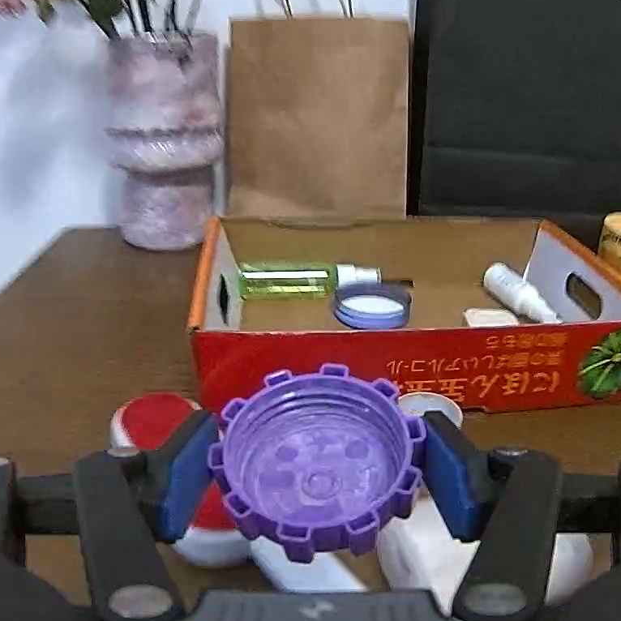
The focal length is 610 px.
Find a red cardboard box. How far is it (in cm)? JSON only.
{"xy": [592, 359], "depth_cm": 38.7}
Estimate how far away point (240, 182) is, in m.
0.70
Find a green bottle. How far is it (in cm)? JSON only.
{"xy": [259, 279], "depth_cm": 54.7}
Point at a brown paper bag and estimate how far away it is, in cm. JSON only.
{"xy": [317, 92], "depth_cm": 65.0}
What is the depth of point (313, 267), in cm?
56.0
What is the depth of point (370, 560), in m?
0.28
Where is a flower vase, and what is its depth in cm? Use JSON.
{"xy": [164, 122], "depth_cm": 59.9}
